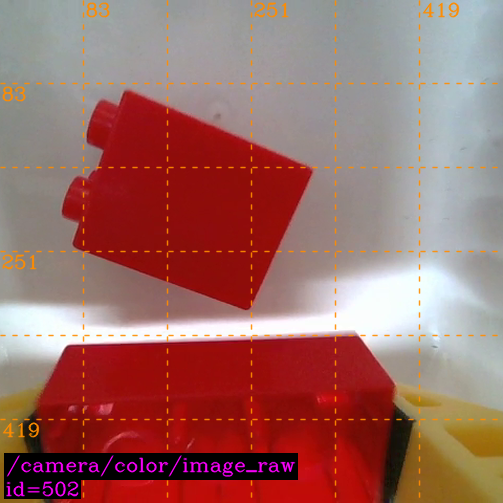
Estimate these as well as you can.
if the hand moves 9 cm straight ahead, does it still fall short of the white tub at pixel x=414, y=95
no

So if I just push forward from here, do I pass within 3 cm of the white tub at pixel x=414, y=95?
no

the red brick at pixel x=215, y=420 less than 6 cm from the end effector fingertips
yes

